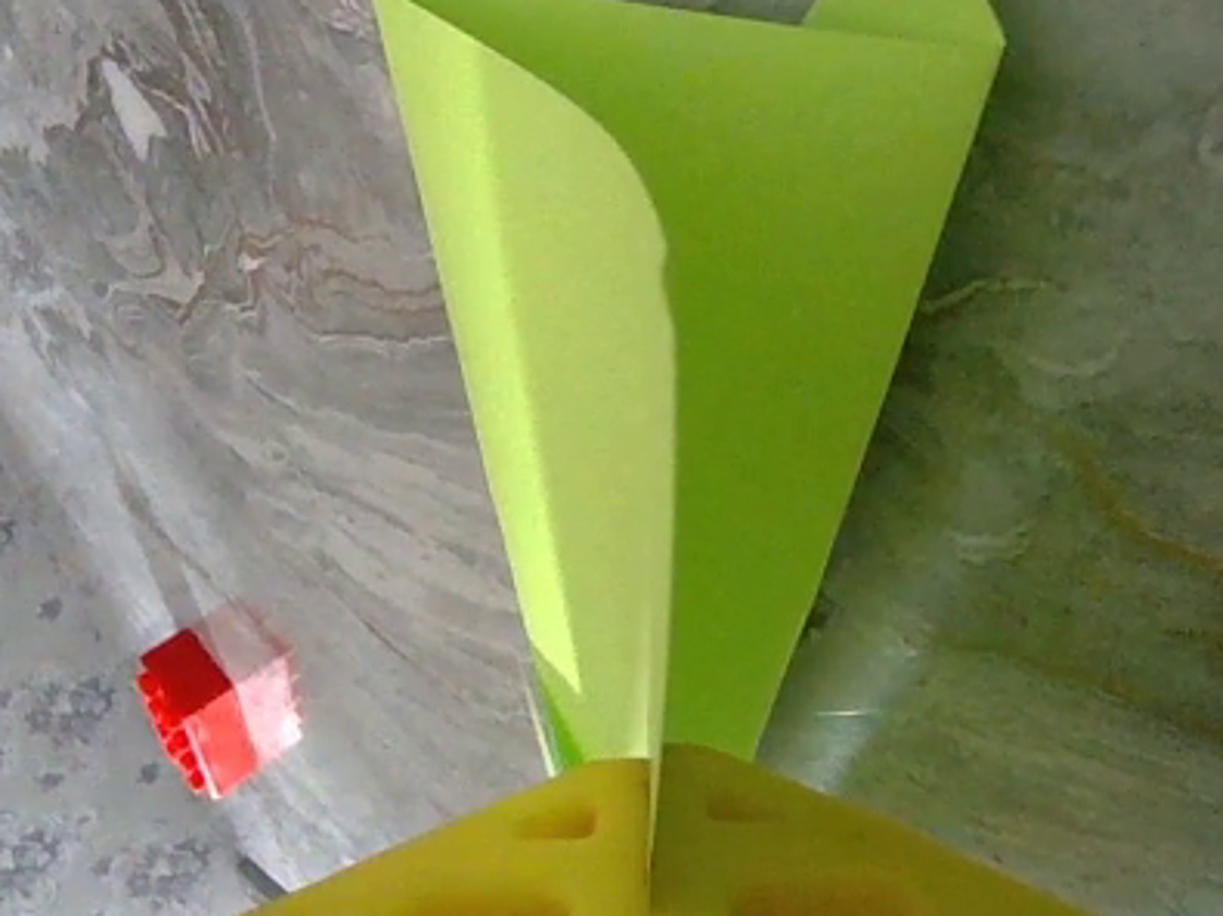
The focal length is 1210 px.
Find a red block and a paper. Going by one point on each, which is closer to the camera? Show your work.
Red block: pixel (215, 682), depth ≈ 41.8 cm
Paper: pixel (682, 202), depth ≈ 8.8 cm
Comparison: 8.8 < 41.8
Answer: paper
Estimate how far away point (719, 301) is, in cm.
9.1
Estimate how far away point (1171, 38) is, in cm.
6.8
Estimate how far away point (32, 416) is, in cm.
48.6
